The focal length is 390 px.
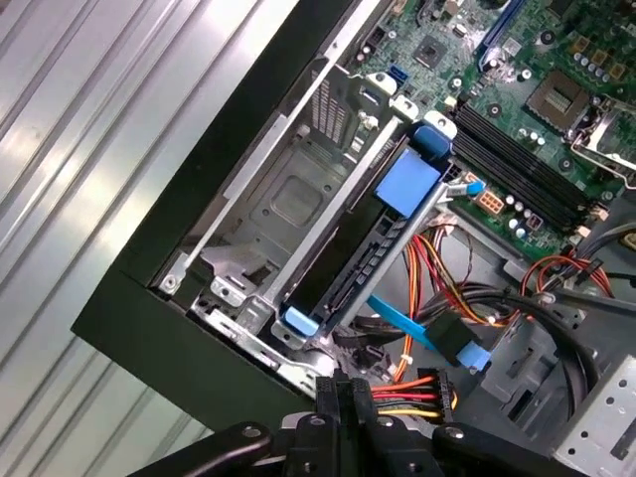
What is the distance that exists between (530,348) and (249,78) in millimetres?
267

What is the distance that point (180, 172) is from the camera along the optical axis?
169 mm

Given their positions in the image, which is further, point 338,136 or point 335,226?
point 338,136

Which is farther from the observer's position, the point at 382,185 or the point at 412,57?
the point at 412,57

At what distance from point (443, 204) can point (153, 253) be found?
0.247 metres

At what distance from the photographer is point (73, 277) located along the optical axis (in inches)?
13.70

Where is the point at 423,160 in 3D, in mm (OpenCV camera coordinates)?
(51, -40, 190)

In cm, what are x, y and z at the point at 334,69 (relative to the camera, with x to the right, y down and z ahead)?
(0.8, -8.4, 18.7)

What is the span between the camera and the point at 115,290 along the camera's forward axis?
171 mm

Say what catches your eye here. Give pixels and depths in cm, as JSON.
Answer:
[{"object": "disk", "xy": [350, 273], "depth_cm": 19.3}]

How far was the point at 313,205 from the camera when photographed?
13.45 inches

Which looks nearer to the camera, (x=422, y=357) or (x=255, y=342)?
(x=255, y=342)

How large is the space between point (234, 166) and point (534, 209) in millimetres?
262

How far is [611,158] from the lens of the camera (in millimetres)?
310

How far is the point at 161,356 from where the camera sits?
6.79 inches

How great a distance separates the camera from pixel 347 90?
204 mm

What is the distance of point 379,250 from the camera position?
0.644 ft

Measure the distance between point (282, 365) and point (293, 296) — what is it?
0.033 meters
